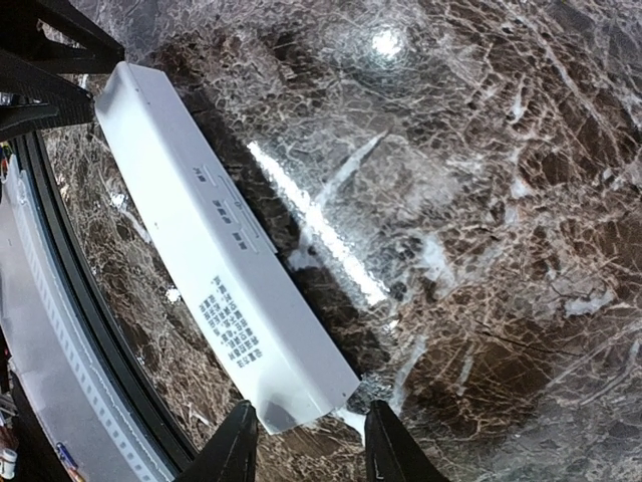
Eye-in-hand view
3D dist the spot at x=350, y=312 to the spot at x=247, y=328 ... 3.3 centimeters
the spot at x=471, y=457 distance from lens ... 9.3 centimeters
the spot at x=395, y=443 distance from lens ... 6.9 centimeters
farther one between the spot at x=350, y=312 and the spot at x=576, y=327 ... The spot at x=350, y=312
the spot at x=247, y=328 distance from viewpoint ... 9.5 centimeters
